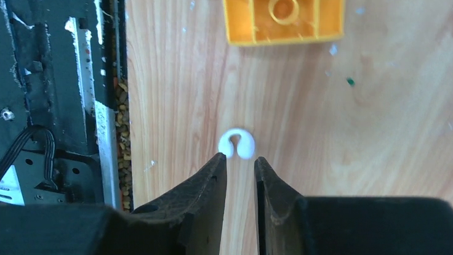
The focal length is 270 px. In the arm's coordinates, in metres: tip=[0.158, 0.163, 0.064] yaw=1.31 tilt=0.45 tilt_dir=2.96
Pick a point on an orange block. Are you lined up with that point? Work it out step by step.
Orange block: at (278, 13)
Where the gripper would land: (245, 124)
Gap right in the image ≈ 0.021 m
Gap up in the image ≈ 0.077 m
Image right, in the arm's axes = (cos(yaw), sin(yaw)) = (cos(1.31), sin(1.31)) = (0.258, 0.966)
Image up, in the arm's axes = (-sin(yaw), cos(yaw)) = (-0.966, 0.258)
Move = gap right * image right + gap up * image up = 0.021 * (0.258, 0.966) + 0.077 * (-0.966, 0.258) = (-0.069, 0.040) m
Goal = tip + move = (0.158, 0.163) + (-0.069, 0.040) = (0.089, 0.203) m
Distance to move = sqrt((-0.069)^2 + 0.040^2) = 0.080 m
Lined up (within 0.02 m)? 0.080 >= 0.02, so no
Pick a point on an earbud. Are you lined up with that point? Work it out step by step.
Earbud: at (245, 147)
Where the gripper would land: (245, 124)
Gap right in the image ≈ 0.001 m
Gap up in the image ≈ -0.018 m
Image right, in the arm's axes = (cos(yaw), sin(yaw)) = (cos(1.31), sin(1.31)) = (0.258, 0.966)
Image up, in the arm's axes = (-sin(yaw), cos(yaw)) = (-0.966, 0.258)
Move = gap right * image right + gap up * image up = 0.001 * (0.258, 0.966) + (-0.018) * (-0.966, 0.258) = (0.018, -0.004) m
Goal = tip + move = (0.158, 0.163) + (0.018, -0.004) = (0.176, 0.159) m
Distance to move = sqrt(0.018^2 + (-0.004)^2) = 0.018 m
Lined up (within 0.02 m)? 0.018 < 0.02, so yes
